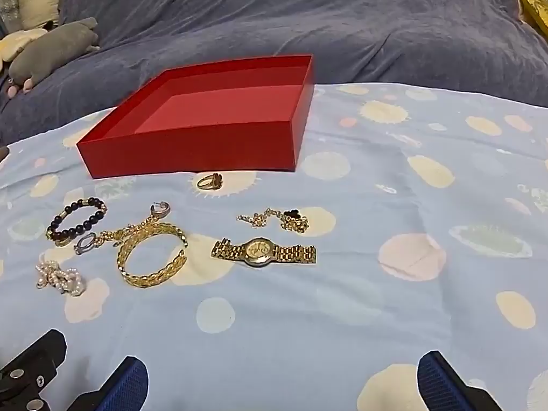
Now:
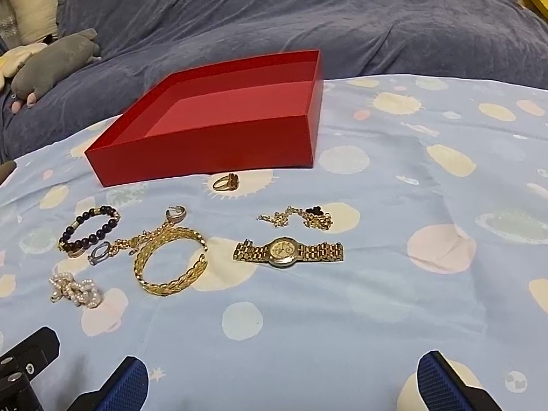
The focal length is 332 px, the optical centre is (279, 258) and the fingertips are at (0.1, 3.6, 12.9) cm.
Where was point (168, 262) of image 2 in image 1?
[150, 256]
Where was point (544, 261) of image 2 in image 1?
[514, 274]
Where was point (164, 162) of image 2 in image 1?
[152, 158]
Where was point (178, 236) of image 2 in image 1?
[161, 231]
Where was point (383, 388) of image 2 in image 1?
[345, 386]
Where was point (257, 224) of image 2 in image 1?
[236, 224]
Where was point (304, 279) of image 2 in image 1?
[277, 279]
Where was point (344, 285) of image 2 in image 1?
[315, 287]
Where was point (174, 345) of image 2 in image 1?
[151, 335]
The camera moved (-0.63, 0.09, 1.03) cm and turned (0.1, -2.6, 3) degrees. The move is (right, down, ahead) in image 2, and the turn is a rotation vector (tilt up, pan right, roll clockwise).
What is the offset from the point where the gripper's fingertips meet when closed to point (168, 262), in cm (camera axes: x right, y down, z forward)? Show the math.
Same point in image 1: (150, 256)
Lens distortion: small
Corrected for the turn = (150, 256) rotated by (-0.1, 2.6, -3) degrees = (167, 263)
Disparity in x = 167 - 168 = -1 px, too small to triangulate
Depth ≈ 23.3 cm
Right of the camera ≈ -8.1 cm
Down from the camera ≈ 0.3 cm
From the fingertips = (right, down, depth) - fingertips = (-8.1, 0.3, 23.3) - (0.1, 3.6, 12.9) = (-8.2, -3.3, 10.4) cm
If I closed now, would that point be between the fingertips? no
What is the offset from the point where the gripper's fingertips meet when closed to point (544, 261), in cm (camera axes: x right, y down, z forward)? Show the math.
Same point in image 1: (514, 274)
Lens distortion: too large to triangulate
Depth ≈ 17.9 cm
Right of the camera ≈ 18.7 cm
Down from the camera ≈ 0.2 cm
From the fingertips = (right, down, depth) - fingertips = (18.7, 0.2, 17.9) - (0.1, 3.6, 12.9) = (18.6, -3.4, 5.0) cm
If I closed now, would that point be between the fingertips? no
